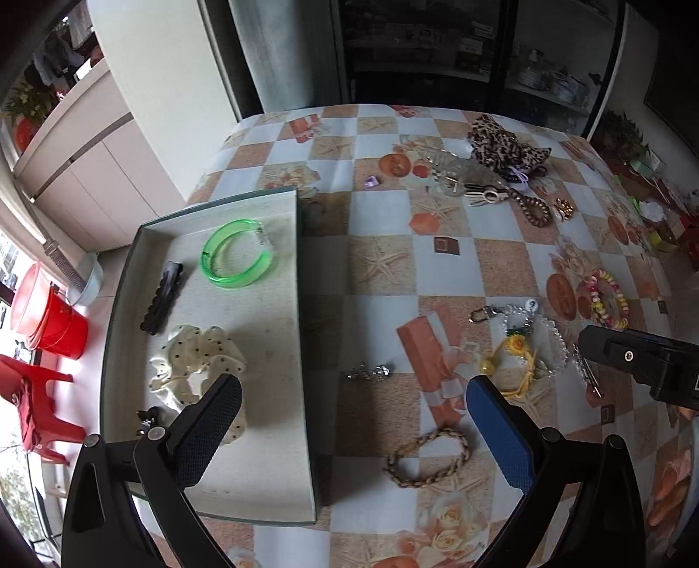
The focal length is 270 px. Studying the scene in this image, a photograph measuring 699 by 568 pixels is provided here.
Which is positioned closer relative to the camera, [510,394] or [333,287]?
[510,394]

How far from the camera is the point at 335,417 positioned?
0.185 meters

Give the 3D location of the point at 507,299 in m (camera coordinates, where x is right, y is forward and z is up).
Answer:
(0.139, 0.214, -0.001)

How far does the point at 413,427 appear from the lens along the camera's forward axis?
6.98 inches

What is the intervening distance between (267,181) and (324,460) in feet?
1.015

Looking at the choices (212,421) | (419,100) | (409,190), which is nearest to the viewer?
(212,421)

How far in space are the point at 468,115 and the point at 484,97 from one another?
0.450m

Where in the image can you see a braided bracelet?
(427, 456)

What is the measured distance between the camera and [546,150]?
243mm

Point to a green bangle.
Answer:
[237, 254]

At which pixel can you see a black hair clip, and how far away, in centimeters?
(161, 296), 22.5 centimeters

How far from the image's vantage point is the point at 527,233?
0.244m

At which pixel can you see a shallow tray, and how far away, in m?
[273, 320], 0.216 m

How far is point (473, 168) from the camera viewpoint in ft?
0.856

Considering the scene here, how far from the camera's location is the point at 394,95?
0.681 meters

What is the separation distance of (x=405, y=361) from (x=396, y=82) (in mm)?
849

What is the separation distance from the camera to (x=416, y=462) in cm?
16.5

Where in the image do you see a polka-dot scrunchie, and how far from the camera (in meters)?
(197, 362), 0.159 meters

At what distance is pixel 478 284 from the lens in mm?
223

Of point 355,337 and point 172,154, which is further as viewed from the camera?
point 172,154

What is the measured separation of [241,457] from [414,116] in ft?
1.632

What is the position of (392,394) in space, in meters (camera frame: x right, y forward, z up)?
(0.030, 0.189, -0.071)
